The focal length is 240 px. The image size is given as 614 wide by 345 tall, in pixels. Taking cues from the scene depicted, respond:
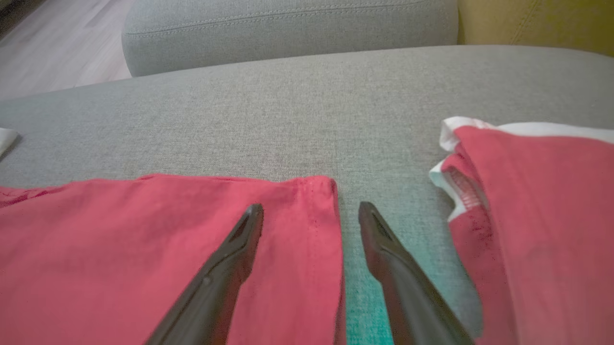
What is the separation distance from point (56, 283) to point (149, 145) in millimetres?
94

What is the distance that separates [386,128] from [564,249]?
103 millimetres

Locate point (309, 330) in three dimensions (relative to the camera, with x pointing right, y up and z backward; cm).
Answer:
(0.1, -5.3, -8.9)

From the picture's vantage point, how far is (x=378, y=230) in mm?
87

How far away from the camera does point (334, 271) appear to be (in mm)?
100

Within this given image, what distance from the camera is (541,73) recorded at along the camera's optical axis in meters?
0.171

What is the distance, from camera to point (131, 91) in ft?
0.705

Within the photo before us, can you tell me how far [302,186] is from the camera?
124mm

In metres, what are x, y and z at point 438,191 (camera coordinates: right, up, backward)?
(0.067, 0.000, -0.121)

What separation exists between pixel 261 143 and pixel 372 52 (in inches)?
5.92

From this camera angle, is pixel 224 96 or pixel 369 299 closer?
pixel 369 299

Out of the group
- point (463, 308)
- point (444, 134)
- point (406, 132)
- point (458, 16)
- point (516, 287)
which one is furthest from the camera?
point (458, 16)

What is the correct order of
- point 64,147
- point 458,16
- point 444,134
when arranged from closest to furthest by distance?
point 444,134 → point 64,147 → point 458,16

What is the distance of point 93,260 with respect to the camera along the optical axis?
109 millimetres

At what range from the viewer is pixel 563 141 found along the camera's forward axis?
0.313ft

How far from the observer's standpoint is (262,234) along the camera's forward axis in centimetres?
11.3

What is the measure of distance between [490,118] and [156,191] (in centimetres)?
19.8

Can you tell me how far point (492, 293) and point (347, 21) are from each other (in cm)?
35.2

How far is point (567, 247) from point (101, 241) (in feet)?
0.593

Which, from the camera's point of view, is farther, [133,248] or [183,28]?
[183,28]

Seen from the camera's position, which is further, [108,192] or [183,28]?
[183,28]

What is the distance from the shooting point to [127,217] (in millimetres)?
115

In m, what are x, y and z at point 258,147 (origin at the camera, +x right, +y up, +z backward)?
(-0.031, 0.028, -0.149)
